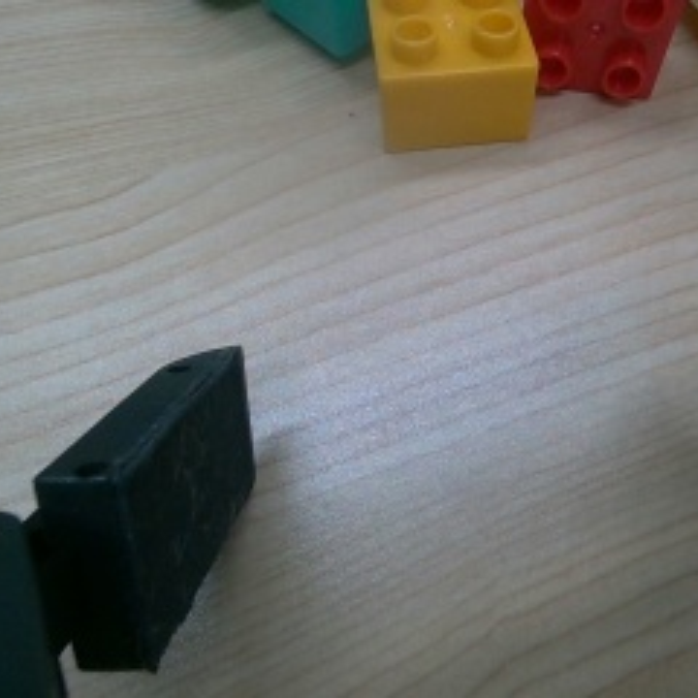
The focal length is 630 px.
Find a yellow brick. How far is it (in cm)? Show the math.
Position in the image: (455, 47)
Edges: (378, 76), (537, 61)
Span in the image = sqrt((537 - 378)**2 + (76 - 61)**2) = 160 px
Physical span ~ 3.1 cm
Depth = focal length * physical span / span in the image = 630 * 3.1 / 160 = 12.2 cm
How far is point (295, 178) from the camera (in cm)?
13.3
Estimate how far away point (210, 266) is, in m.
0.122
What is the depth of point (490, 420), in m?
0.107
